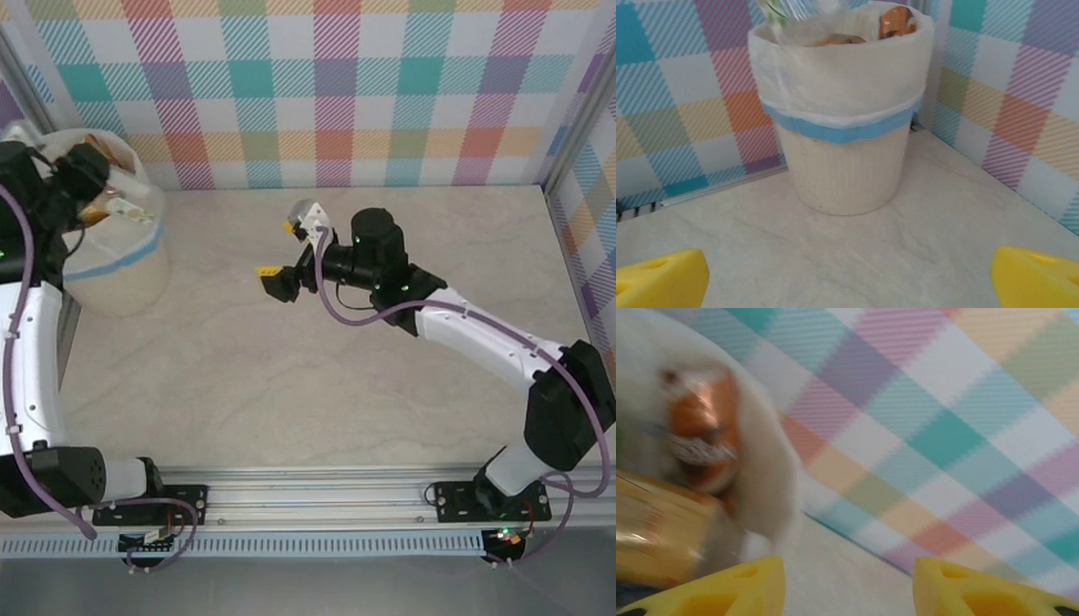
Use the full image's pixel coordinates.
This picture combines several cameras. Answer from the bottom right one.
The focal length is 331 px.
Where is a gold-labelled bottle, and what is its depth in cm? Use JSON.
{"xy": [640, 532], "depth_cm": 18.7}
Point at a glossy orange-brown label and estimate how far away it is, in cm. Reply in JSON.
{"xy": [703, 427], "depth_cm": 26.6}
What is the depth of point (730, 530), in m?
0.229
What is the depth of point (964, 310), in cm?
38.8
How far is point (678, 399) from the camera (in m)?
0.258
